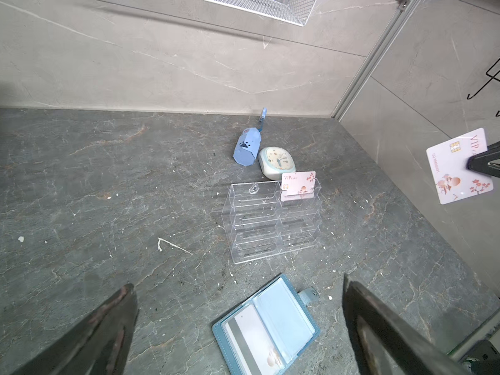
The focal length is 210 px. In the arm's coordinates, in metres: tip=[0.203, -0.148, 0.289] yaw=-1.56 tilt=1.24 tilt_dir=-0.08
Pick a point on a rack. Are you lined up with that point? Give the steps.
Rack: at (258, 238)
Spot straight below the gripper: (190, 363)
Error right in the picture ≈ 0.106 m
Error up in the picture ≈ 0.184 m
Picture right, in the arm's axes = (cos(yaw), sin(yaw)) = (cos(-1.56), sin(-1.56)) = (0.011, -1.000)
Picture up, in the arm's axes = (-sin(yaw), cos(yaw)) = (1.000, 0.011)
Move = error right × picture right + error up × picture up = 0.106 × (0.011, -1.000) + 0.184 × (1.000, 0.011) = (0.185, -0.104) m
Goal = tip + move = (0.203, -0.148) + (0.185, -0.104) = (0.388, -0.252) m
Distance to move = √(0.185² + (-0.104)²) = 0.212 m
Lined up (within 0.02 m)? 0.212 ≥ 0.02, so no
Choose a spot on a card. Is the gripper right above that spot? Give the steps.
Card: at (460, 182)
Spot straight below the gripper: (190, 363)
Error right in the picture ≈ 0.292 m
Error up in the picture ≈ 0.146 m
Picture right, in the arm's axes = (cos(yaw), sin(yaw)) = (cos(-1.56), sin(-1.56)) = (0.011, -1.000)
Picture up, in the arm's axes = (-sin(yaw), cos(yaw)) = (1.000, 0.011)
Move = error right × picture right + error up × picture up = 0.292 × (0.011, -1.000) + 0.146 × (1.000, 0.011) = (0.149, -0.290) m
Goal = tip + move = (0.203, -0.148) + (0.149, -0.290) = (0.352, -0.438) m
Distance to move = √(0.149² + (-0.290)²) = 0.326 m
Lined up (within 0.02 m)? 0.326 ≥ 0.02, so no
